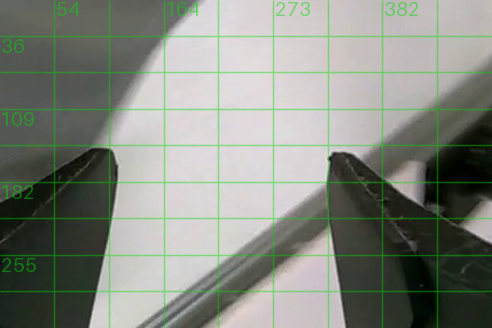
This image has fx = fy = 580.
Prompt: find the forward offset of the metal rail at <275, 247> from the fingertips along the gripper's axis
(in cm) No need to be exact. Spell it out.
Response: eight centimetres

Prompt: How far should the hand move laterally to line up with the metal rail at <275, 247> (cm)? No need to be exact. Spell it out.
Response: right by three centimetres

